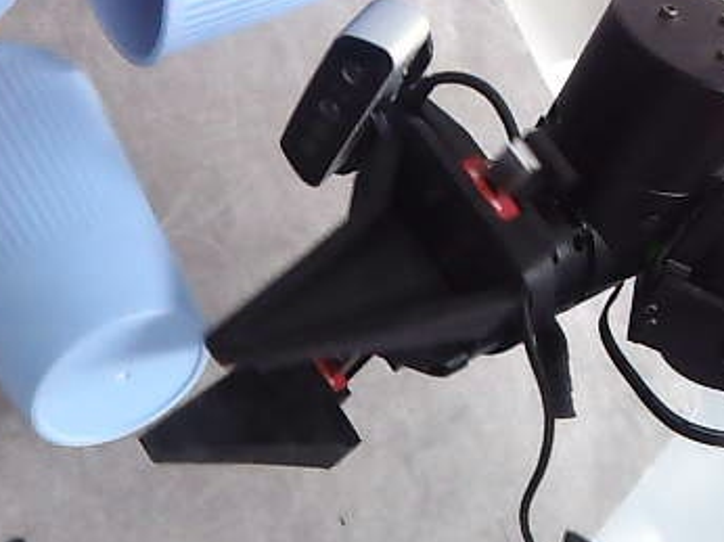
Question: Depth reading at pixel x=344, y=118?
Answer: Around 0.299 metres.

Question: which of pixel x=394, y=218 and pixel x=191, y=484 does the camera see from farther away
Answer: Pixel x=191, y=484.

Question: How far away from the viewer does pixel x=229, y=191 sit?
Answer: Around 0.572 metres.

Question: Does pixel x=499, y=193 or pixel x=99, y=36 sit farther from the camera?
Answer: Pixel x=99, y=36.

Question: What's the camera depth reading for pixel x=476, y=304?
Answer: Around 0.267 metres.

Question: Straight-line distance, pixel x=476, y=304 to pixel x=99, y=36?
Answer: Around 0.364 metres.

